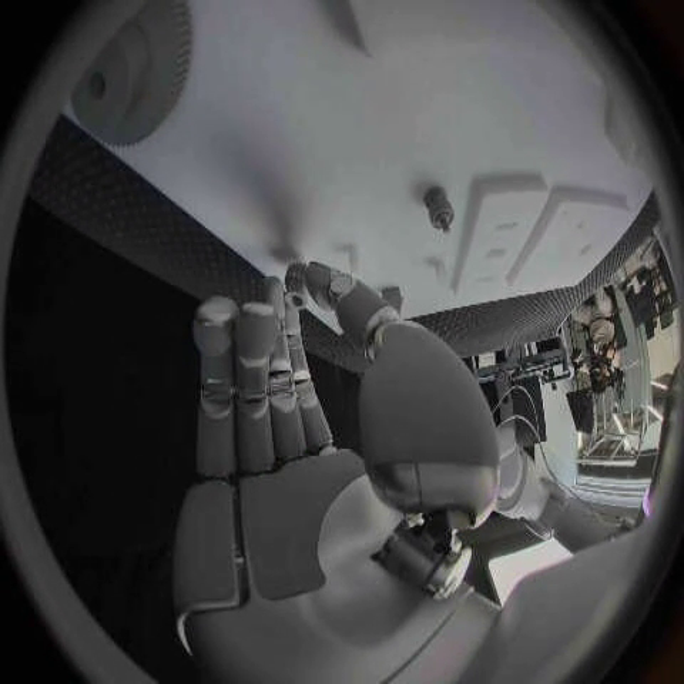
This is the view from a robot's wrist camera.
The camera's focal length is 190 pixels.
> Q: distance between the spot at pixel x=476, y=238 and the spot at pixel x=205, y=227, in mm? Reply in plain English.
The distance of the spot at pixel x=476, y=238 from the spot at pixel x=205, y=227 is about 186 mm.
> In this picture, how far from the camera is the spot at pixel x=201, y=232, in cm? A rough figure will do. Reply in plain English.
In camera coordinates, the spot at pixel x=201, y=232 has a depth of 10 cm.
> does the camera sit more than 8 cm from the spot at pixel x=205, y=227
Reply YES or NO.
YES
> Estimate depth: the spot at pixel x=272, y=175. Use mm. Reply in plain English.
The spot at pixel x=272, y=175 lies at roughly 80 mm from the camera.
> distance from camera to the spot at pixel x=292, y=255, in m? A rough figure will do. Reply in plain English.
The distance from the camera to the spot at pixel x=292, y=255 is 0.14 m.
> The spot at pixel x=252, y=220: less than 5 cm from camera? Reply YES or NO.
NO
